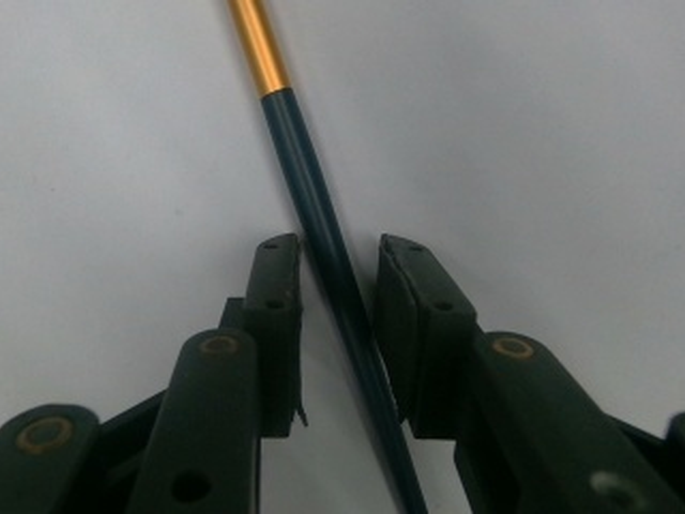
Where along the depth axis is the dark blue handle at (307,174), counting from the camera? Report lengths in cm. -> I'd say 10.2 centimetres.
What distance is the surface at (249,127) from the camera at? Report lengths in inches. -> Close to 4.1 inches.
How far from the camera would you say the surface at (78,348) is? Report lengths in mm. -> The camera is 108 millimetres from the surface at (78,348).
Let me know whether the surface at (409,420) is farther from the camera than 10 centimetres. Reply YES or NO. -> NO
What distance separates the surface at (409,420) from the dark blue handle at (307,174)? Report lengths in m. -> Roughly 0.055 metres.
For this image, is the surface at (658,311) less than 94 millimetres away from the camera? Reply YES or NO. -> NO
